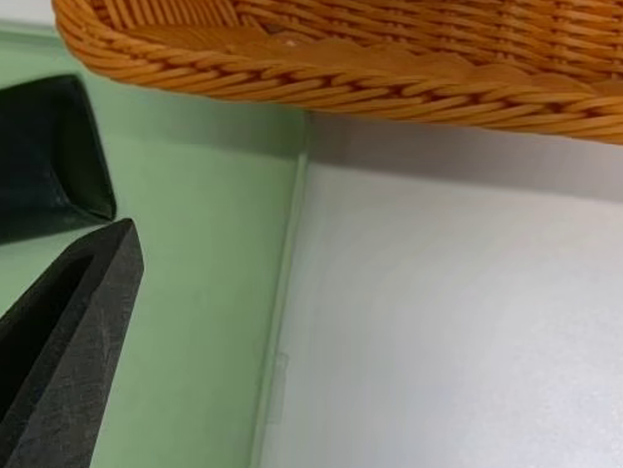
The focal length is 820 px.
**Question:** Estimate the distance from the camera to the surface at column 282, row 359. In cm, please. Digits only.
**Answer:** 35.9

**Question:** Estimate the distance from the camera to the surface at column 418, row 306. In cm, please. Digits only.
**Answer:** 34.9

**Question:** Estimate the distance from the camera to the surface at column 357, row 279. In cm, please. Digits only.
**Answer:** 35.6

**Question:** Estimate the distance from the camera to the surface at column 245, row 181. In cm, please. Digits only.
**Answer:** 37.0

**Question:** Estimate the distance from the camera to the surface at column 148, row 444. In cm, please. Digits only.
**Answer:** 36.7

**Question:** Estimate the distance from the camera to the surface at column 503, row 436. In cm, please. Digits only.
**Answer:** 33.5

**Question:** how far away is the surface at column 470, row 236 from the camera in this shot
In cm, please. Digits only.
**Answer:** 34.7

